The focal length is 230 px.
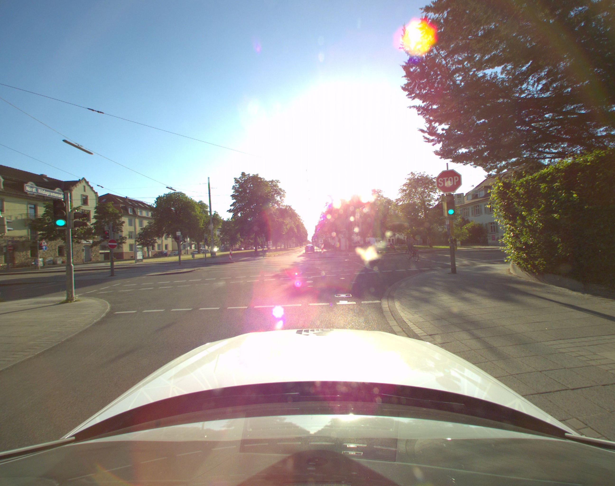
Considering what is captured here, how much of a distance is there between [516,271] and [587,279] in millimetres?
2413

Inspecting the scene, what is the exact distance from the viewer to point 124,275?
14012 millimetres

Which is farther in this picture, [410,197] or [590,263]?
[410,197]

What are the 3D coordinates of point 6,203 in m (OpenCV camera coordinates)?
(-47.44, -5.86, 35.76)

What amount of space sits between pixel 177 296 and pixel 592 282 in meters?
10.7

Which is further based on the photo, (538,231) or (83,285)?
(83,285)

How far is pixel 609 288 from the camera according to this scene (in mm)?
4750

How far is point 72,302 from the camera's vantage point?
7.01 m

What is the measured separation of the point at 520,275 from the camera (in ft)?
23.6

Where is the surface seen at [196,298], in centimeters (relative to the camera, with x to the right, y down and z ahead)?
(-346, 168, 692)

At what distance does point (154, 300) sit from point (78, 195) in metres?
59.6

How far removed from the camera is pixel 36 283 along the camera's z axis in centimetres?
1267

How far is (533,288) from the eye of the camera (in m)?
5.65

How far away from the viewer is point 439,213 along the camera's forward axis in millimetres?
30919

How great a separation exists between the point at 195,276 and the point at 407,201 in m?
31.2

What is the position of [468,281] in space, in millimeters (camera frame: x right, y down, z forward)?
(4846, 1206, 7098)

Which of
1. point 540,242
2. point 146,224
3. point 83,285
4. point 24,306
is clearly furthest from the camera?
point 146,224

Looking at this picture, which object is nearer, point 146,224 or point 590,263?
point 590,263

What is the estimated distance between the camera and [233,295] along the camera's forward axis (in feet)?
23.8

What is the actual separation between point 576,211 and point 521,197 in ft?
5.29

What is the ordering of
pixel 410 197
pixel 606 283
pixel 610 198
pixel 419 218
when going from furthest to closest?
1. pixel 410 197
2. pixel 419 218
3. pixel 606 283
4. pixel 610 198

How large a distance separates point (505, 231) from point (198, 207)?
6545 cm

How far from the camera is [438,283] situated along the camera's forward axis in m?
7.29
